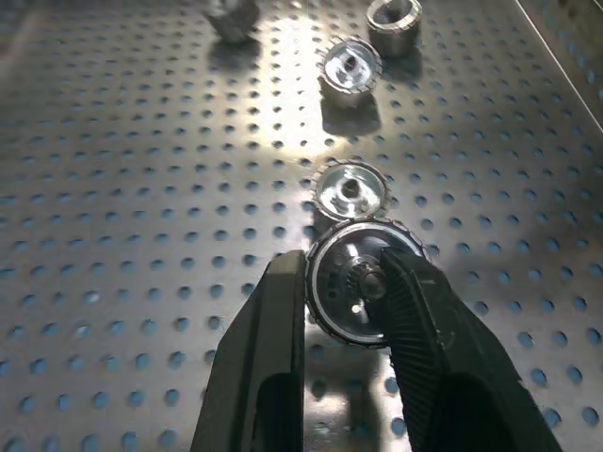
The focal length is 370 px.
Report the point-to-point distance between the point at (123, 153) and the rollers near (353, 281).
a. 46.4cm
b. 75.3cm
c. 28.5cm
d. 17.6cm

d.

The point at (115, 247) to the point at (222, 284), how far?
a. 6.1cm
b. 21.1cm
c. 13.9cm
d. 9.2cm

a.

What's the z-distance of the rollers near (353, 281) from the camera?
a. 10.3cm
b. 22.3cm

a.

